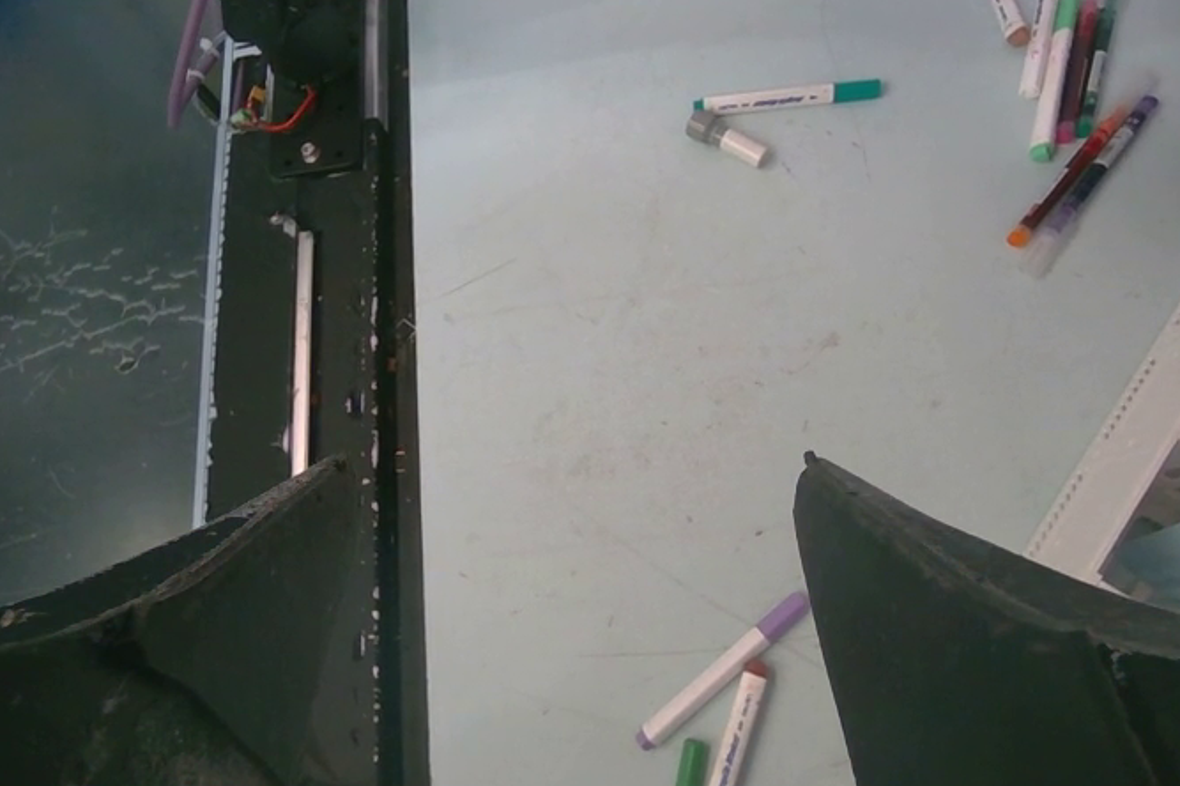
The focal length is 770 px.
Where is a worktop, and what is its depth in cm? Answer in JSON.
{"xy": [607, 282], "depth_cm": 50.5}
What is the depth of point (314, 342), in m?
0.53
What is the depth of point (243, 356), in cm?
52.7
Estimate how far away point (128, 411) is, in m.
0.53
